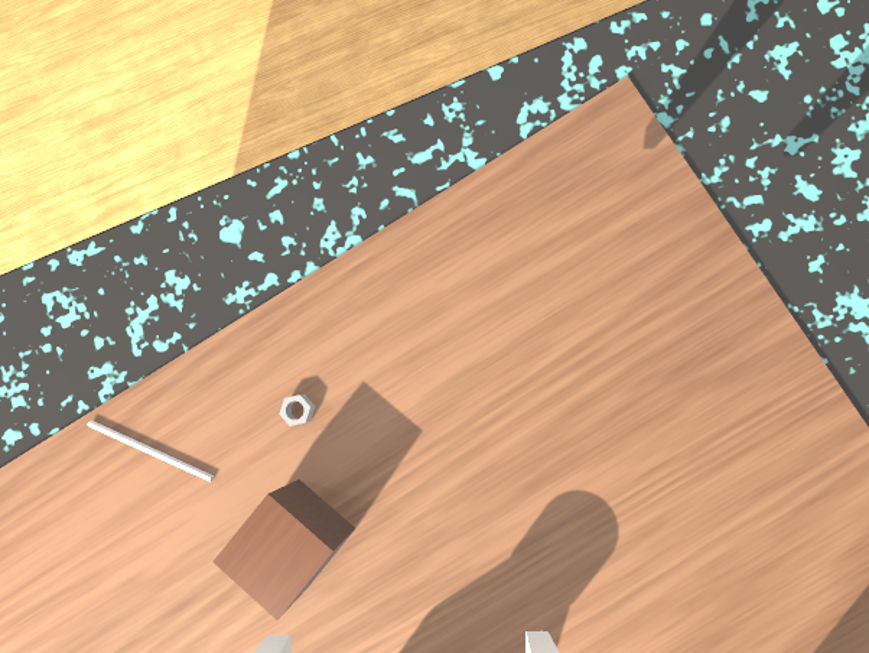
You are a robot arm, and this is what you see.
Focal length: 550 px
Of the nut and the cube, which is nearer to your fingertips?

cube

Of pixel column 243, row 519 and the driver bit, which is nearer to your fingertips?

pixel column 243, row 519

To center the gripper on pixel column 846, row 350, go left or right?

right

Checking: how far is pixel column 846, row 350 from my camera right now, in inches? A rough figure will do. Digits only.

10

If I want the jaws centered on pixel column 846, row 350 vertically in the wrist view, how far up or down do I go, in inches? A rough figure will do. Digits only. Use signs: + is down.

-2

